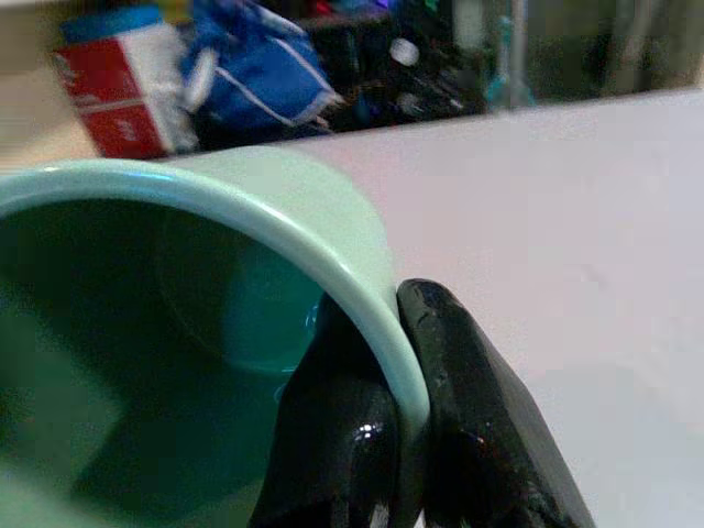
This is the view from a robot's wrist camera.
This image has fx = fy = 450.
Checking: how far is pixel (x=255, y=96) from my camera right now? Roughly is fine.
0.85 meters.
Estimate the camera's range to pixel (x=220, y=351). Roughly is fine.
0.15 meters.
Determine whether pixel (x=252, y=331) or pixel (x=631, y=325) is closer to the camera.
Pixel (x=252, y=331).
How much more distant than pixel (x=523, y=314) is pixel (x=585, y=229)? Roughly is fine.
0.07 meters.
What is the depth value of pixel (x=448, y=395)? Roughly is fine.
0.06 meters.
